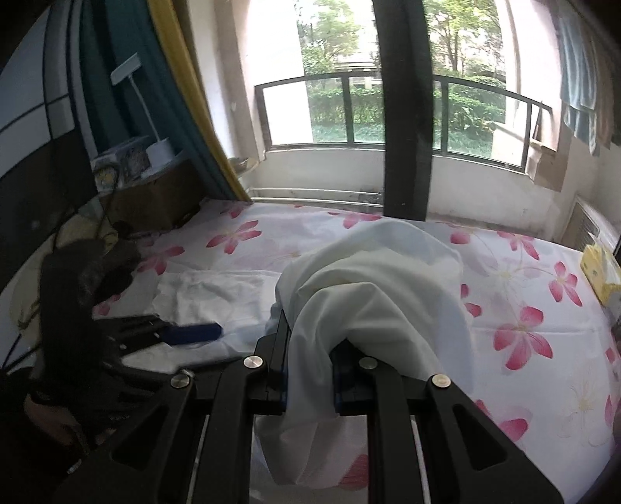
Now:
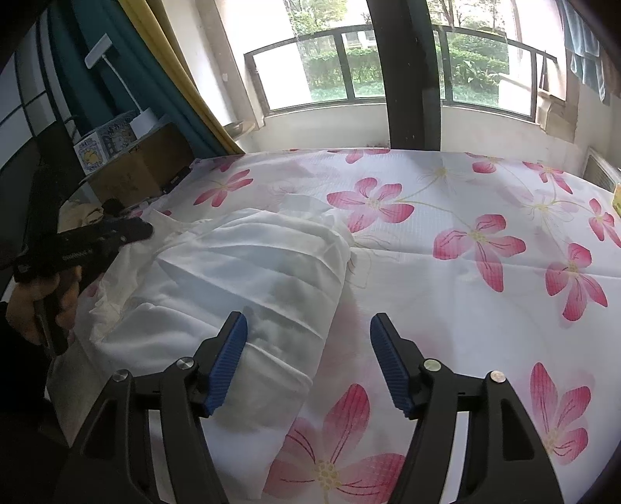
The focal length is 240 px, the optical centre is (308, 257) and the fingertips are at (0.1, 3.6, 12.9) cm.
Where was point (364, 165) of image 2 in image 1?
[358, 231]
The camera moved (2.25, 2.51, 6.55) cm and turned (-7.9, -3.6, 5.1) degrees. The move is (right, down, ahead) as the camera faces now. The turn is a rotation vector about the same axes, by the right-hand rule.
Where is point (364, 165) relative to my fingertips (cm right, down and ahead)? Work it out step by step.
Match in image 1: (358, 231)
Lens distortion: too large to triangulate
Depth by eye ≈ 32.0 cm
Right of the camera ≈ 8.0 cm
Down from the camera ≈ -13.2 cm
Offset = (right, down, depth) - fingertips = (8.0, -13.2, 32.0) - (0.1, 3.6, 12.9) = (7.9, -16.8, 19.1) cm
Between the fingers? no
